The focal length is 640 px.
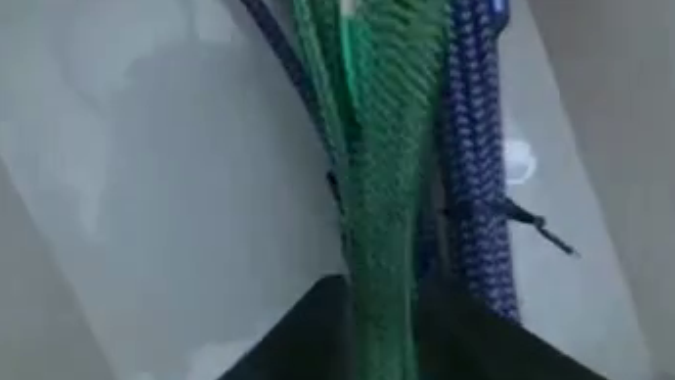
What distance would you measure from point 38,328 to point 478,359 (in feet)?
0.334

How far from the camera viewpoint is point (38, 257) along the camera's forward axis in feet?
0.447

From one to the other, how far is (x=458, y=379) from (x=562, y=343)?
9.5 cm

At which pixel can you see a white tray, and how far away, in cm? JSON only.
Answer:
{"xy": [90, 134], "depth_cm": 13.6}

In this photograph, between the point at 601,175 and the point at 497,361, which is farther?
the point at 601,175

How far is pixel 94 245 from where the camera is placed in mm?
138

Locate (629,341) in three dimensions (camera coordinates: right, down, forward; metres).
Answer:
(0.077, 0.040, 0.168)

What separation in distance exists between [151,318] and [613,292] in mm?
115

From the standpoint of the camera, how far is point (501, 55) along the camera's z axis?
154mm

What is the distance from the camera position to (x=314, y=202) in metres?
0.148

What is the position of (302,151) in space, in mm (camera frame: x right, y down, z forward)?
(-8, -9, 146)

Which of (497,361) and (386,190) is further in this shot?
(386,190)

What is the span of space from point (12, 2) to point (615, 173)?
5.54 inches

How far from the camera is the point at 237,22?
0.460ft

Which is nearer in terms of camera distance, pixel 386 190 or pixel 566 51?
pixel 386 190

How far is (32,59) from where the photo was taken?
0.431 feet

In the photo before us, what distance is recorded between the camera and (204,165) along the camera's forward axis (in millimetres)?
142

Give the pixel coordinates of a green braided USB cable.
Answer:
[388, 95]

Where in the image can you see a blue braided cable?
(476,134)

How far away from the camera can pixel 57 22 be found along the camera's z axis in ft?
0.433
